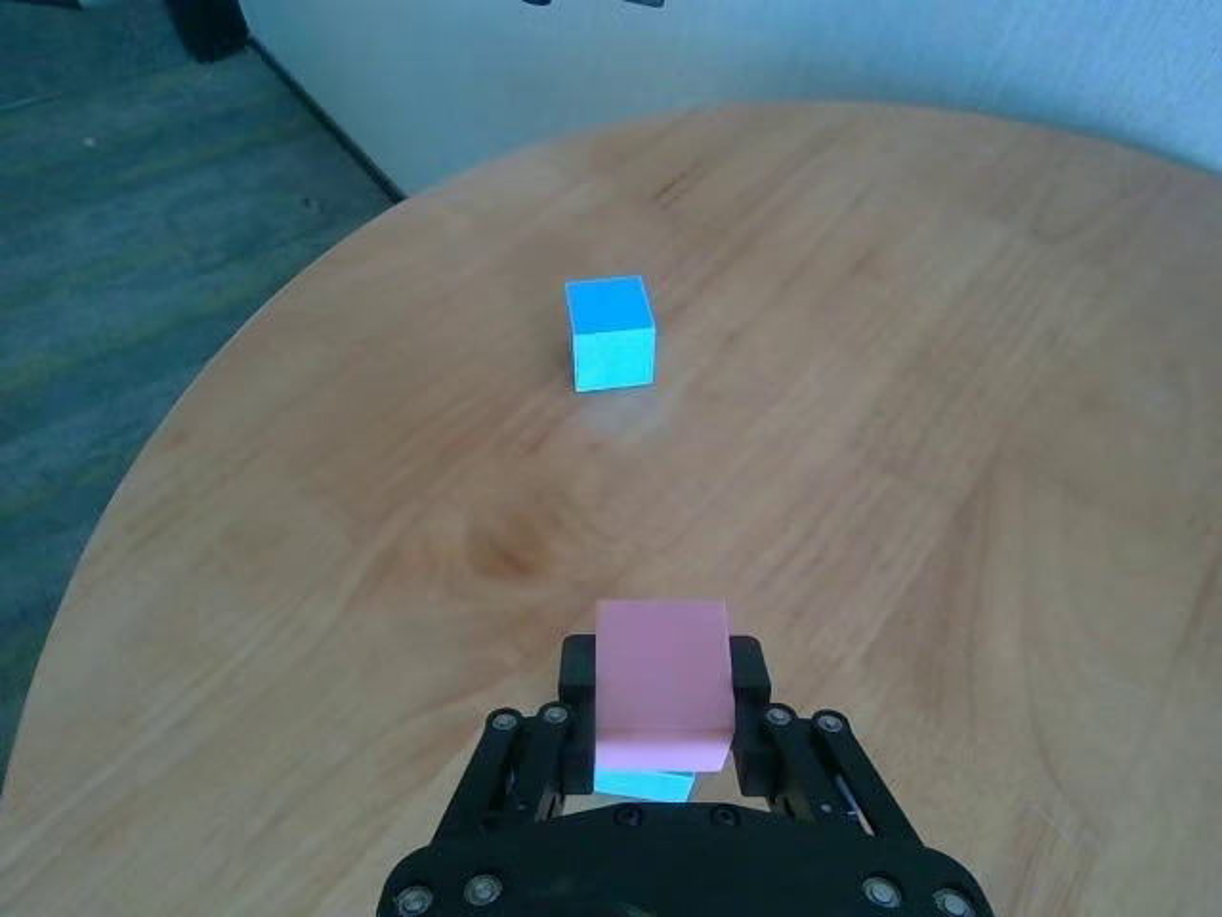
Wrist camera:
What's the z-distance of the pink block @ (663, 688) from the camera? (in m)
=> 0.158 meters
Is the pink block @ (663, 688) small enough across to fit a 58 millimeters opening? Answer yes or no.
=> Yes
